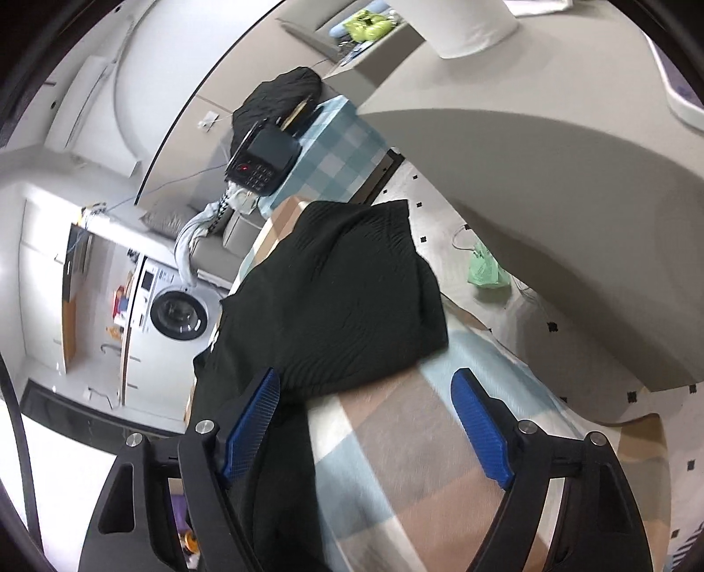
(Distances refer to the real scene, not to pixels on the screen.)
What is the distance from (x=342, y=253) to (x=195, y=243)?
1758 millimetres

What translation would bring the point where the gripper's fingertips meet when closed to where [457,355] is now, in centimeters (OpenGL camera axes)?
(5.3, 0.7, -1.7)

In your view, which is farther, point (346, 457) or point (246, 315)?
point (246, 315)

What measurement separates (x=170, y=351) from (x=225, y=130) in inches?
88.40

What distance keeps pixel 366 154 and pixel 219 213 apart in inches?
50.18

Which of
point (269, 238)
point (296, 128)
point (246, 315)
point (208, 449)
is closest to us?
point (208, 449)

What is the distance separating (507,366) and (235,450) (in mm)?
138

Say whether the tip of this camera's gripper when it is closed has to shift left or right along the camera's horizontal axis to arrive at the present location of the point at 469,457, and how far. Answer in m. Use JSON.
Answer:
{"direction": "right", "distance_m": 0.054}

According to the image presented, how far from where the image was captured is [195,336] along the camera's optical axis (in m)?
1.978

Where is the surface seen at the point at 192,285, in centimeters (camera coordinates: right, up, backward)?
(-124.3, 14.0, -167.5)

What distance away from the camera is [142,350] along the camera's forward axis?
77.07 inches

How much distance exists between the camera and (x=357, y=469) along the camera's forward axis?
0.166 metres

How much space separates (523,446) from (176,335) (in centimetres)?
250.3

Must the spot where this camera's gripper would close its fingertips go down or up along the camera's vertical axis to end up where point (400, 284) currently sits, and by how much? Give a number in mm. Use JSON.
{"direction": "up", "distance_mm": 51}

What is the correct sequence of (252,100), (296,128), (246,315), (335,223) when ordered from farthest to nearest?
(252,100)
(296,128)
(246,315)
(335,223)

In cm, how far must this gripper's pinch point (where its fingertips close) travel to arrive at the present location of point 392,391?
4.7

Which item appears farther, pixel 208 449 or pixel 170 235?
pixel 170 235

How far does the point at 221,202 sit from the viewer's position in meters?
1.711

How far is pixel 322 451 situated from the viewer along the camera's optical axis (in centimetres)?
19.7

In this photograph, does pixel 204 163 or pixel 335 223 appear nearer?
pixel 335 223

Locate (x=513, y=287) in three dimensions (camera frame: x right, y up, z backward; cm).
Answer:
(33.2, 3.8, -52.7)

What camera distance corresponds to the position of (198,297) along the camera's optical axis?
1.940 metres

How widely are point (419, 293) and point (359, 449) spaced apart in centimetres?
11.7

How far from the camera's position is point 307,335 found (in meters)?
0.224

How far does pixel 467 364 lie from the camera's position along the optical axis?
13.9 centimetres

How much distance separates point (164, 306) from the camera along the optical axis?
1.791m

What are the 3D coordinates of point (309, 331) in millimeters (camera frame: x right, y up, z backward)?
(-45, -23, -225)
